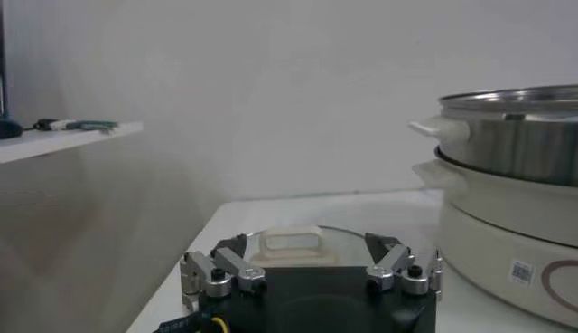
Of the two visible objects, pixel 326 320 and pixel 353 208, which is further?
pixel 353 208

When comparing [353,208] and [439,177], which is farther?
[353,208]

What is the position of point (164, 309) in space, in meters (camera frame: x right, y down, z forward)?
(-0.156, 0.171, 0.363)

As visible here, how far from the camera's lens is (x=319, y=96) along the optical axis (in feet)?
2.128

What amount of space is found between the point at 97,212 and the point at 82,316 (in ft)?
1.083

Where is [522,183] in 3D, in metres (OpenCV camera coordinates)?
(0.217, 0.013, 0.276)

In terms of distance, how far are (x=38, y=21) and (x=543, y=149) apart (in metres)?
0.911

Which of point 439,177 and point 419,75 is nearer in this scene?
point 439,177

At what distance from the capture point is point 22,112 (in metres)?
0.691

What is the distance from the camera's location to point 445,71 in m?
0.621

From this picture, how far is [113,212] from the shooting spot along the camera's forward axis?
0.744 metres

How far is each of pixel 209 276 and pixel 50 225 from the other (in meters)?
0.835

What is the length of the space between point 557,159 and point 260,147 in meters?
0.528

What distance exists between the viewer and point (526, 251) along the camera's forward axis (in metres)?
0.289

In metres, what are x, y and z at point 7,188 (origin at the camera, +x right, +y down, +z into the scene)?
(-0.713, 0.048, 0.737)

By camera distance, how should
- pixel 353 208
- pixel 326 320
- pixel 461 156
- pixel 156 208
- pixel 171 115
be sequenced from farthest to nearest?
pixel 156 208 > pixel 171 115 > pixel 353 208 > pixel 461 156 > pixel 326 320

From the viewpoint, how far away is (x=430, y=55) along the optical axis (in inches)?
24.19

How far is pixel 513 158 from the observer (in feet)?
0.929

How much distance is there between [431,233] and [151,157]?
0.620 m

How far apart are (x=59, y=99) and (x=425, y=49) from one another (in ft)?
2.704

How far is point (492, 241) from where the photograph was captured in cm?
31.6

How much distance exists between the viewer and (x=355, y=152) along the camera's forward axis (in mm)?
677

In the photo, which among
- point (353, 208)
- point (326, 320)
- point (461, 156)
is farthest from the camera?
point (353, 208)
